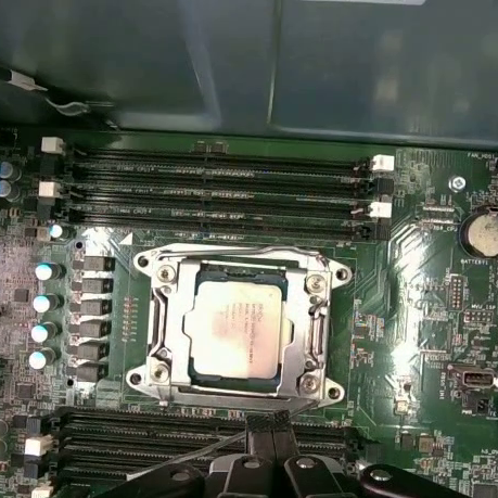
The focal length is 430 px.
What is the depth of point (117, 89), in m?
0.17
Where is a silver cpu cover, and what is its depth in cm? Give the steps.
Position in the image: (238, 328)
Endpoints: (149, 320), (327, 332)
Size in pixels = √((327 - 149)² + (332 - 320)²) = 178 px
Real size ≈ 8.2 cm
Depth = focal length × real size / size in pixels = 430 × 8.2 / 178 = 19.8 cm
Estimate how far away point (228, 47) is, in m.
0.13
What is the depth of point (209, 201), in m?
0.20
